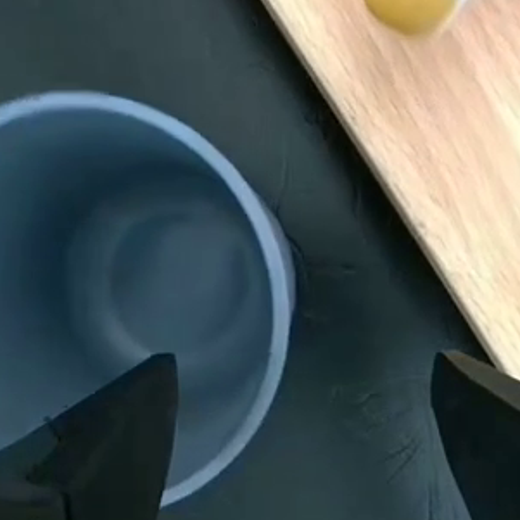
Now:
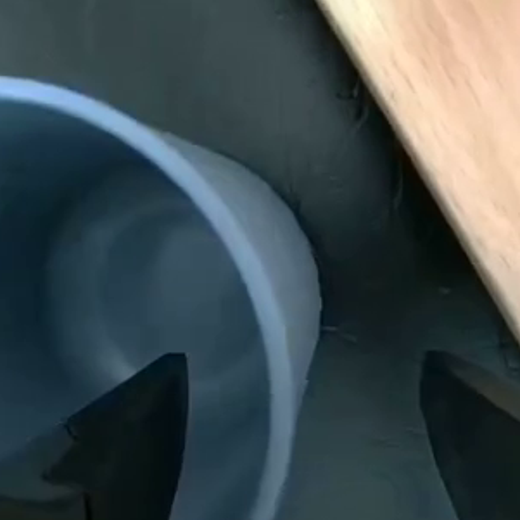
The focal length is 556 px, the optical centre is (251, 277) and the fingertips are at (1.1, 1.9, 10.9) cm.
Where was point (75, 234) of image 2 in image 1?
[93, 229]
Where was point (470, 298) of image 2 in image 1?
[418, 284]
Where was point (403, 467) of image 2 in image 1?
[366, 427]
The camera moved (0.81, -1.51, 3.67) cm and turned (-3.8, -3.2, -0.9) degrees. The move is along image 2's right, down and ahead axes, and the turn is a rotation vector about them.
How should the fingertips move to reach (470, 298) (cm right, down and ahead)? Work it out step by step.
Match in image 1: (418, 284)
Lens distortion: small
Without the rotation = (418, 284) rotated by (3.8, 3.2, 0.9) degrees = (453, 250)
Shift in y = 250 - 298 = -48 px
Pixels from centre = 250 - 277 = -27 px
Depth = (focal length * move down - pixels from centre * move ahead) / shift = (556 * (-1.51) - (-27) * 3.67) / (-48) = (-839.56 - (-99.09)) / (-48) = -740.47 / (-48) = 15.4 cm
Right of the camera = (x - centre x) * depth / focal length = (470 - 251) * 15.4 / 556 = 6.1 cm
Down from the camera = (y - centre y) * depth / focal length = (298 - 277) * 15.4 / 556 = 0.6 cm
From the fingertips = (right, down, depth) - fingertips = (6.1, 0.6, 15.4) - (1.1, 1.9, 10.9) = (5.0, -1.3, 4.5) cm
Is that point where the fingertips would close? no
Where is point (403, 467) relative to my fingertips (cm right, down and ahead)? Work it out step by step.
Match in image 1: (366, 427)
Lens distortion: small
Without the rotation = (366, 427) rotated by (3.8, 3.2, 0.9) degrees = (395, 392)
Shift in y = 392 - 467 = -75 px
Pixels from centre = 392 - 277 = 115 px
Depth = (focal length * move down - pixels from centre * move ahead) / shift = (556 * (-1.51) - 115 * 3.67) / (-75) = (-839.56 - 422.05) / (-75) = -1261.61 / (-75) = 16.8 cm
Right of the camera = (x - centre x) * depth / focal length = (403 - 251) * 16.8 / 556 = 4.6 cm
Down from the camera = (y - centre y) * depth / focal length = (467 - 277) * 16.8 / 556 = 5.7 cm
From the fingertips = (right, down, depth) - fingertips = (4.6, 5.7, 16.8) - (1.1, 1.9, 10.9) = (3.5, 3.8, 5.9) cm
Is that point where the fingertips would close? no
